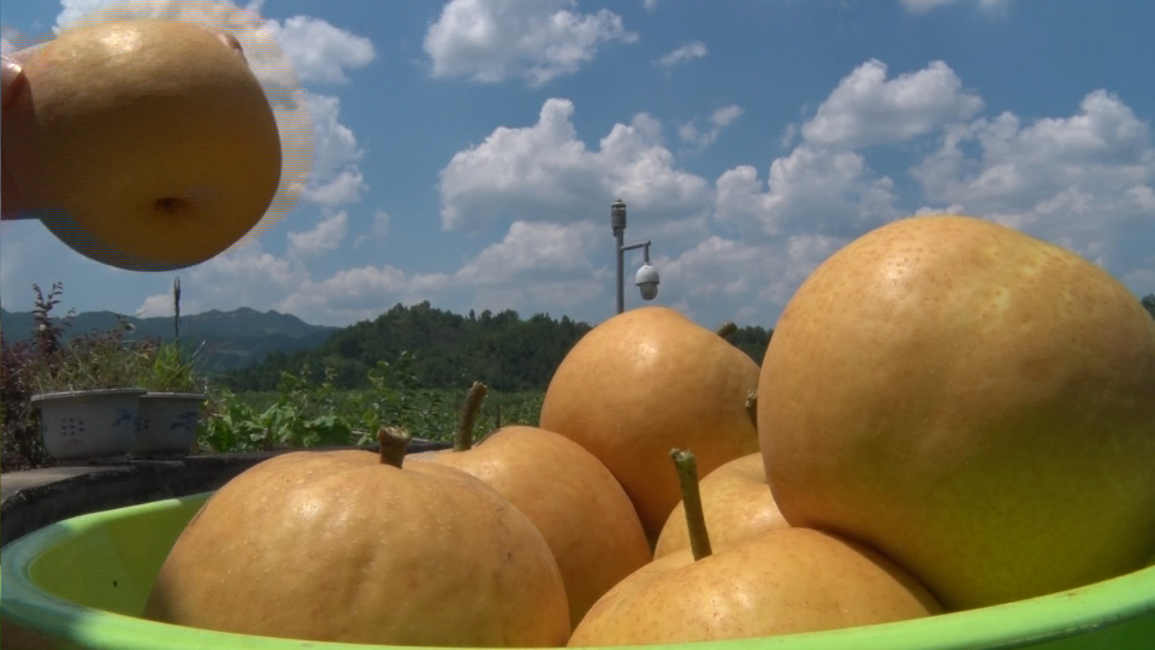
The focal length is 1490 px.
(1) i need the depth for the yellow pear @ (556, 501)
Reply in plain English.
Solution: The estimated depth of the yellow pear @ (556, 501) from the camera is 0.475 metres.
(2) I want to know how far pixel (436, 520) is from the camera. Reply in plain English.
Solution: In camera coordinates, pixel (436, 520) has a depth of 0.429 metres.
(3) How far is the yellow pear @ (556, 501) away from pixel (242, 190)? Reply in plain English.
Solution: The real-world distance between the yellow pear @ (556, 501) and pixel (242, 190) is approximately 0.143 metres.
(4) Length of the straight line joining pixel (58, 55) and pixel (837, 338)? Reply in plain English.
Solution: From pixel (58, 55) to pixel (837, 338) it is 0.234 metres.
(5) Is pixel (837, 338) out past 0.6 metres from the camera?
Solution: no
